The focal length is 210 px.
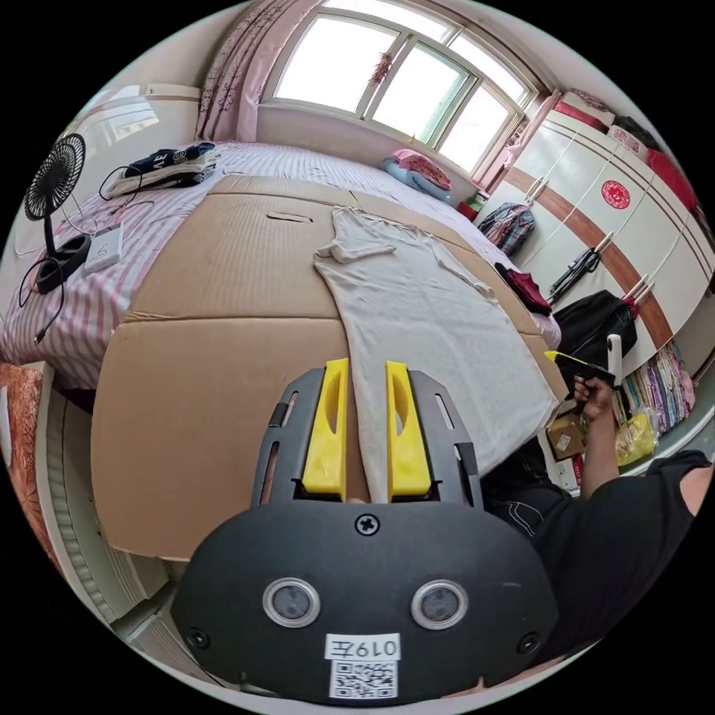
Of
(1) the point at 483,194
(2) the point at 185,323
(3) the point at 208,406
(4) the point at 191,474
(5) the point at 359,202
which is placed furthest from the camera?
(1) the point at 483,194

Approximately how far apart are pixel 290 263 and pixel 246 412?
0.379m

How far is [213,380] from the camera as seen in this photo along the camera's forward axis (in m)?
0.272

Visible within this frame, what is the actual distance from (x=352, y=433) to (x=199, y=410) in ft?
0.752

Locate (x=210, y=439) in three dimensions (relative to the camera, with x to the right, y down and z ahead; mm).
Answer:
(-206, 102, 231)

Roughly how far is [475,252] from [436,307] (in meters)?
1.152

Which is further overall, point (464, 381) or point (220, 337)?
point (464, 381)

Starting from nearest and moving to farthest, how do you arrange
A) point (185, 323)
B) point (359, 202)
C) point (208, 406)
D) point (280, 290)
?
point (208, 406)
point (185, 323)
point (280, 290)
point (359, 202)

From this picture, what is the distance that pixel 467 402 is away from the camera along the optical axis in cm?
43.5

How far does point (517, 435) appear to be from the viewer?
0.457m

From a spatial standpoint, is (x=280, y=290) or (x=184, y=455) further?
(x=280, y=290)

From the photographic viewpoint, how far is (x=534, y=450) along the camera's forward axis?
518 mm

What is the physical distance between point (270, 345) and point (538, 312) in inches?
74.09

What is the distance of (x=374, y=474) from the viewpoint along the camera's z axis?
0.931ft

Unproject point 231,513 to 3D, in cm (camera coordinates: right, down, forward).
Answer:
(-16.4, 18.8, 19.3)

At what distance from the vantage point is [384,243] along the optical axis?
2.261ft

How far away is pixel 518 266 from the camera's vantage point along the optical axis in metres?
2.551

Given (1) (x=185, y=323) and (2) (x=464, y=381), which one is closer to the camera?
(1) (x=185, y=323)

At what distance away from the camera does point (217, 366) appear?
0.283 m

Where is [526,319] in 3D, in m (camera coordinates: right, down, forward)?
(0.971, -0.260, 0.983)

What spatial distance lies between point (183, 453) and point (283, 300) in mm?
327

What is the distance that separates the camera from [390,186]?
5.565 feet

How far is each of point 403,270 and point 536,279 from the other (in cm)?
319.1
